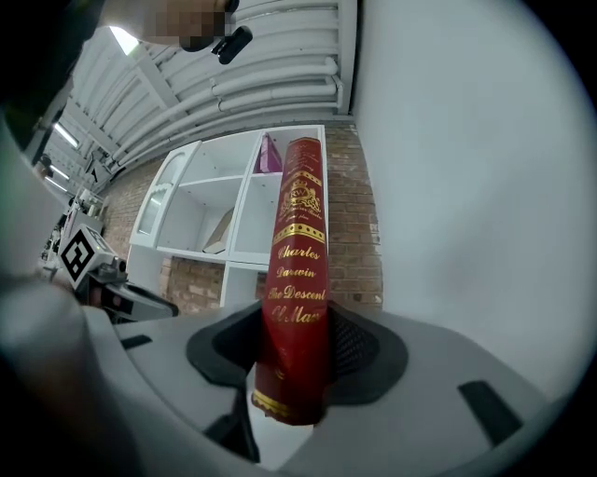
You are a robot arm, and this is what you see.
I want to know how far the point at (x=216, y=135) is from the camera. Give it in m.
1.192m
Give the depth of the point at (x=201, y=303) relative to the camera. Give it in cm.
65.7cm
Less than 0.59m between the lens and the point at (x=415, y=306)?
yes
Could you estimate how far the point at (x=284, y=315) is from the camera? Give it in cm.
7.2cm
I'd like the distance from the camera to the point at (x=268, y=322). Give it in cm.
7.4cm
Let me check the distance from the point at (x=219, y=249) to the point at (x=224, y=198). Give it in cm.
32.9cm
